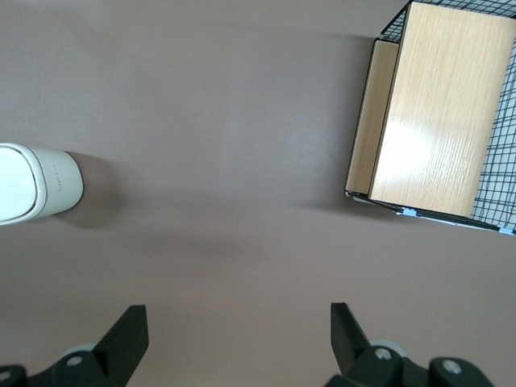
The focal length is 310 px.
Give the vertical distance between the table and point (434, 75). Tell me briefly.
Measured up from the table, point (434, 75) is at 16.4 cm.

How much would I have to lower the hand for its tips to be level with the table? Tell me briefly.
The tool tip's height over the table is 47.1 cm.

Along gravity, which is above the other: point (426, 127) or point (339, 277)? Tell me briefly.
Of point (426, 127) and point (339, 277), point (426, 127) is higher.

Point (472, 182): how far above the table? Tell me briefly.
Measured up from the table, point (472, 182) is at 16.5 cm.

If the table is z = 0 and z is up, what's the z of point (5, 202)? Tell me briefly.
Measured up from the table, point (5, 202) is at 13.5 cm.

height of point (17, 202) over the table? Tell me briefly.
Point (17, 202) is 13.5 cm above the table.

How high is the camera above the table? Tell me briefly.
The camera is 61.9 cm above the table.

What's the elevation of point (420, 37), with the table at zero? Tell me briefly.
Relative to the table, the height of point (420, 37) is 16.3 cm.

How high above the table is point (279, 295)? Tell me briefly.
Relative to the table, the height of point (279, 295) is 0.0 cm.

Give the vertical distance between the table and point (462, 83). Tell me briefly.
Measured up from the table, point (462, 83) is at 16.3 cm.

